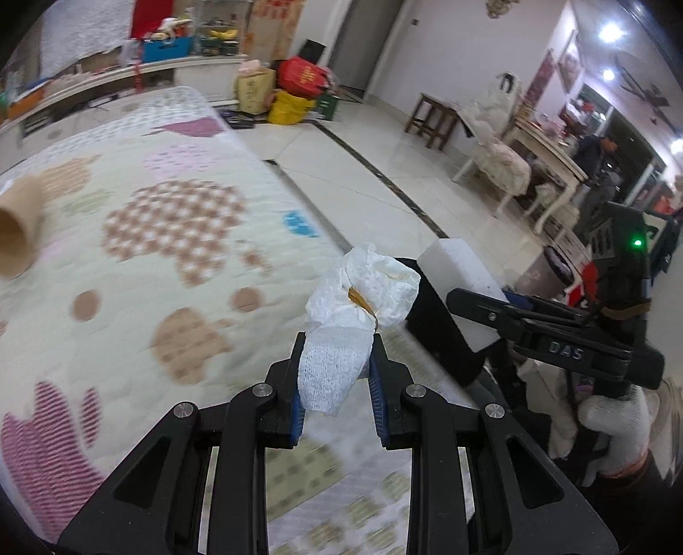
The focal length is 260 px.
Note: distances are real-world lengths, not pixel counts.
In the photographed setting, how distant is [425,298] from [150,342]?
19.2 centimetres

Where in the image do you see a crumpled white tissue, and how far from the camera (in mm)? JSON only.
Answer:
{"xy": [363, 295], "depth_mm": 113}

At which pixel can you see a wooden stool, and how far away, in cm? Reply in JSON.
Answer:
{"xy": [431, 115], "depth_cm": 221.6}

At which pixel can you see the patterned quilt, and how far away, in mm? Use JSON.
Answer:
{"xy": [150, 239], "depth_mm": 168}

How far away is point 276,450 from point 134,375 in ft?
0.303

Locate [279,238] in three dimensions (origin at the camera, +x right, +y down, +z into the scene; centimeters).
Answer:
(-4.8, -3.3, 21.1)

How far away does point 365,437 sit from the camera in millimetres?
133

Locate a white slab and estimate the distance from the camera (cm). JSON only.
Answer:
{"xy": [465, 282], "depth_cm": 17.3}

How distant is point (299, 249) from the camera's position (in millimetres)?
209

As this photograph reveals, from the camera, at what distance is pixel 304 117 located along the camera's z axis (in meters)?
1.612

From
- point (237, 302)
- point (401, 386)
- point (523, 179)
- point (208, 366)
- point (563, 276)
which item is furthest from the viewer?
point (523, 179)

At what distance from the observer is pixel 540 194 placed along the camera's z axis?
1.794 meters

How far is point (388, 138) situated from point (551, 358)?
7.481ft

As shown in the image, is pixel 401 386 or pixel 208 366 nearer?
pixel 401 386

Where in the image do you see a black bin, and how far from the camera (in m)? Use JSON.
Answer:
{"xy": [444, 329], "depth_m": 0.182}

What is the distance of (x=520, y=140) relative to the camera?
1757 mm

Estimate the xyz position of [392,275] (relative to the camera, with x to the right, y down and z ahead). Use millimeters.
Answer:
(26, -2, 126)

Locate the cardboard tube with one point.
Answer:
(17,231)

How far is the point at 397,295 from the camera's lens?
0.121 m

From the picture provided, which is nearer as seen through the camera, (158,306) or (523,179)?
(158,306)

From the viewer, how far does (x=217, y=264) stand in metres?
0.177

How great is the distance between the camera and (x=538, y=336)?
10.7cm

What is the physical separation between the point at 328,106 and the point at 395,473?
2.183m
